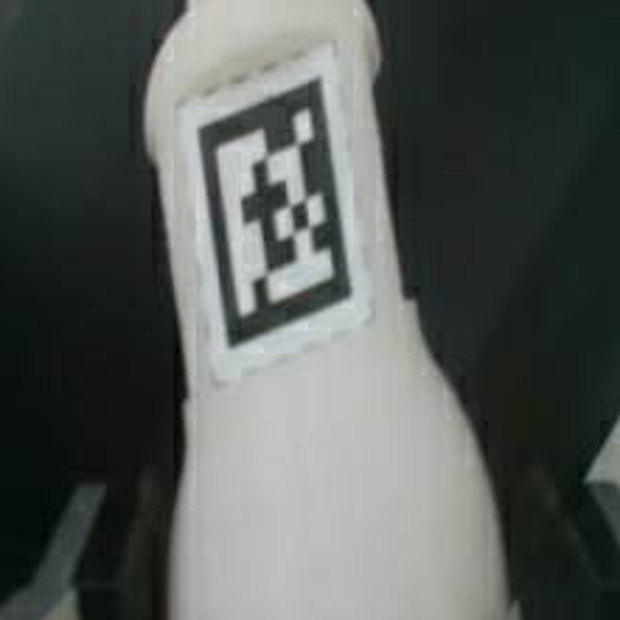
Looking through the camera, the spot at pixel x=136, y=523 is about 0.080 m away.
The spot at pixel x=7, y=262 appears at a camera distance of 0.109 m.
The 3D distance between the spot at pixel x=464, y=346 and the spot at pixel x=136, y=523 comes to 0.079 m.
